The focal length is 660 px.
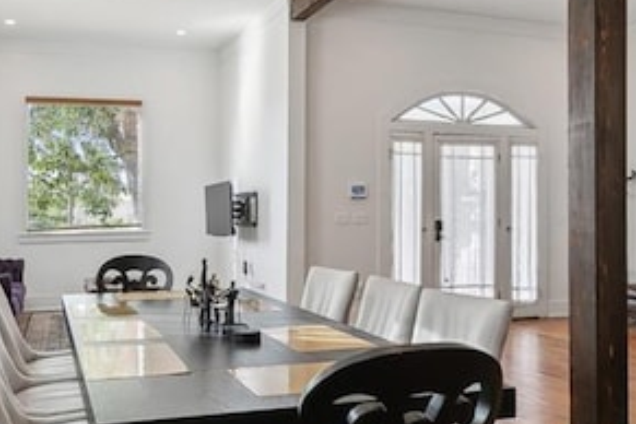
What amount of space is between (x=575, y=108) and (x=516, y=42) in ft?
15.6

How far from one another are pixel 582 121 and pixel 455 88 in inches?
169

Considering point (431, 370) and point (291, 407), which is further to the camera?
point (291, 407)

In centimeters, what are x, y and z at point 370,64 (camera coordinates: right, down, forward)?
(50, -151, 681)

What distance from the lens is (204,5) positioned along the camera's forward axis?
6.51 metres

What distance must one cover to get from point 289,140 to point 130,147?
9.17ft

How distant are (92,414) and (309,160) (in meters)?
5.02

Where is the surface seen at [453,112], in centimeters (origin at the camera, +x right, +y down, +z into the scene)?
(141, -108, 735)

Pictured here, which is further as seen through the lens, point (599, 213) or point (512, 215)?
point (512, 215)

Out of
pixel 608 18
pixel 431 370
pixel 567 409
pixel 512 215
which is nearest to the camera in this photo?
pixel 431 370

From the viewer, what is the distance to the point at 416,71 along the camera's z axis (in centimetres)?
707

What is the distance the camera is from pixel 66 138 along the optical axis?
7776 millimetres

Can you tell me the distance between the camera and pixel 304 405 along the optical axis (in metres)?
1.32

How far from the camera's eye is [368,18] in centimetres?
680

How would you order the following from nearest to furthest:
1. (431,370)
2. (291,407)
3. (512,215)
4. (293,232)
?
(431,370) → (291,407) → (293,232) → (512,215)

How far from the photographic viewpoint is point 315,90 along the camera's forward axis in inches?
258

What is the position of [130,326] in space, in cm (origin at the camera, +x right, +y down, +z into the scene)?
(-80, 48, 271)

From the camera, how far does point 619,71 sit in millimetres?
3062

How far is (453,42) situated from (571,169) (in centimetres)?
441

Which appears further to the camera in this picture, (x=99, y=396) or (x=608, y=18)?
(x=608, y=18)

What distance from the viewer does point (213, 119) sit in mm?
8421

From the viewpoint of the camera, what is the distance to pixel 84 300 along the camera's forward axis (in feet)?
11.2

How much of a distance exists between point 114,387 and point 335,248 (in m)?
4.85
